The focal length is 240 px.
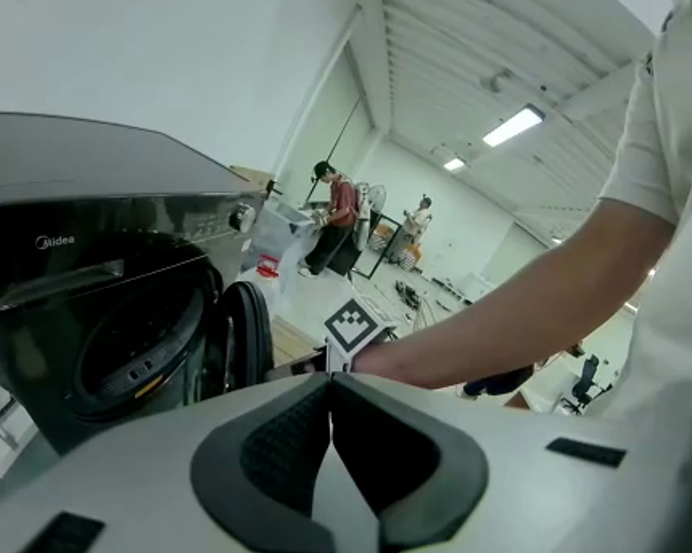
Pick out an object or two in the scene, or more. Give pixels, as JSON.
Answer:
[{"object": "machine", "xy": [74, 270]}]

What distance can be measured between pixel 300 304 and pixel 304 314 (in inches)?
5.82

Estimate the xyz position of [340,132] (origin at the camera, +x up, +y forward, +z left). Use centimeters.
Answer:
(213.8, 325.4, 6.3)

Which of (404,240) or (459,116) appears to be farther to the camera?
(404,240)

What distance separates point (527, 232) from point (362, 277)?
4.401 meters

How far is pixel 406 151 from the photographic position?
16.033 ft

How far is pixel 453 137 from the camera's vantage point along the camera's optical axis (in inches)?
146.18

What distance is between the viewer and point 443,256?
5.436 metres

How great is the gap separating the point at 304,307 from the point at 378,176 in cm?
388.1

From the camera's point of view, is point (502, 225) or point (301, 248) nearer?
point (301, 248)

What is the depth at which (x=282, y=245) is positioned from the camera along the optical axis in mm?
1708

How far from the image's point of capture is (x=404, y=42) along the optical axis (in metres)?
1.909

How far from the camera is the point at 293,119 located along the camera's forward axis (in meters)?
1.787

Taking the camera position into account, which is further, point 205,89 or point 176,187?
point 205,89

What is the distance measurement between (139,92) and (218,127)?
545mm

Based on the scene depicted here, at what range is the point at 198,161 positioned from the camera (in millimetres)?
509

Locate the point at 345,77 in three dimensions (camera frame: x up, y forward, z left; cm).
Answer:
(231.7, 232.7, -2.2)

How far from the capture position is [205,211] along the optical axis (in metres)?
0.384
